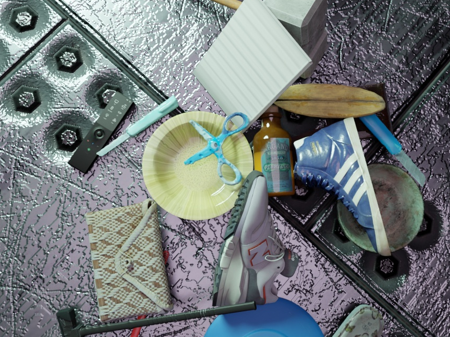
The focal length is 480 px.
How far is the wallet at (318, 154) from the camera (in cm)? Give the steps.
Edge pixels: (340, 121), (320, 187)
True size across the view ~ 12.2 cm
Size in the image = sqrt((340 - 320)**2 + (187 - 121)**2) = 69 px
Distance from the camera = focal length * true size / size in the image = 480 * 12.2 / 69 = 84.9 cm
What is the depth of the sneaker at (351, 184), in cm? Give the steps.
Edge pixels: (344, 118), (382, 255)
True size across the view ~ 23.1 cm
Size in the image = sqrt((382 - 344)**2 + (255 - 118)**2) = 142 px
Distance from the camera = focal length * true size / size in the image = 480 * 23.1 / 142 = 78.1 cm
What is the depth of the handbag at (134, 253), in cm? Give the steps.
Edge pixels: (120, 206), (138, 316)
True size across the view ~ 18.0 cm
Size in the image = sqrt((138 - 120)**2 + (316 - 206)**2) = 111 px
Distance from the camera = focal length * true size / size in the image = 480 * 18.0 / 111 = 77.8 cm
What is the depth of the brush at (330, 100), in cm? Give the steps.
Edge pixels: (275, 101), (385, 106)
True size across the view ~ 19.3 cm
Size in the image = sqrt((385 - 275)**2 + (106 - 101)**2) = 110 px
Distance from the camera = focal length * true size / size in the image = 480 * 19.3 / 110 = 84.2 cm
